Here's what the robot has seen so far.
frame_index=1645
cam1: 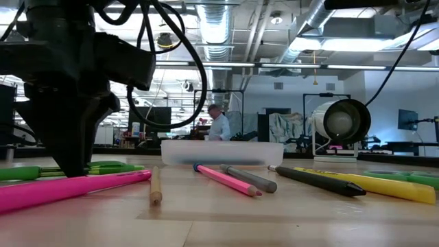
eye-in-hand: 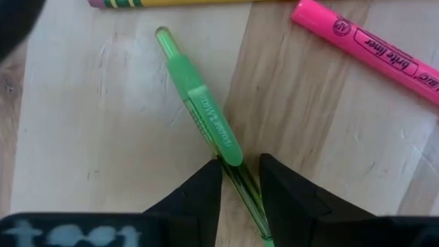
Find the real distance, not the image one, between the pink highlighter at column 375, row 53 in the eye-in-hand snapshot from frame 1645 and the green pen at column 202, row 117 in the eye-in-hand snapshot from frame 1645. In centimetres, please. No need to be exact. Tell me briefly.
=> Roughly 6 cm in a straight line.
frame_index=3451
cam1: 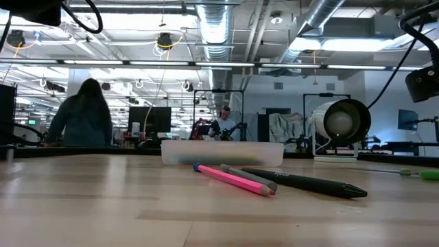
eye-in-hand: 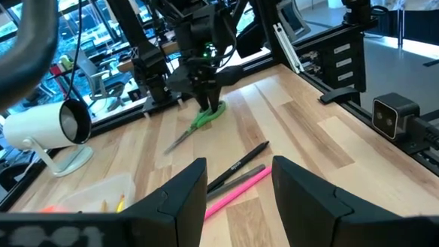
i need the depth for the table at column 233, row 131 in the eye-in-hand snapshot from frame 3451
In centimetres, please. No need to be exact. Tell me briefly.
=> Roughly 48 cm.
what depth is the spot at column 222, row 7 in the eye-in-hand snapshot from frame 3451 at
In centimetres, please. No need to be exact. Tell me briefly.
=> 44 cm.
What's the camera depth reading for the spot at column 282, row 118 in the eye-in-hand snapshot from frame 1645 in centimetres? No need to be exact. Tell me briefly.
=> 9 cm.
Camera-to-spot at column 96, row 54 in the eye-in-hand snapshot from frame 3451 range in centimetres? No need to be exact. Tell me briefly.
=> Estimated at 378 cm.
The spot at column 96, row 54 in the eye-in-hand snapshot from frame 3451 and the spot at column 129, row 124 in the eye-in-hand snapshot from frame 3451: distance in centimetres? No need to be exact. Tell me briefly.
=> I'd say 364 cm.
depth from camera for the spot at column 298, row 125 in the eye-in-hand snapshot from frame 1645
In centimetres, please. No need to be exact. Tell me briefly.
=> Approximately 9 cm.
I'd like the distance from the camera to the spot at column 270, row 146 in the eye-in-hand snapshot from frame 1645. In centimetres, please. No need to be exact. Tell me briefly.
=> About 9 cm from the camera.
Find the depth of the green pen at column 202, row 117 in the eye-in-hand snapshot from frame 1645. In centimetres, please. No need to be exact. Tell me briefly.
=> Depth: 8 cm.
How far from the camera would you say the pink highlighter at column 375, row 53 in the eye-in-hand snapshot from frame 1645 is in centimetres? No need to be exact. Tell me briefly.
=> Looks like 8 cm.
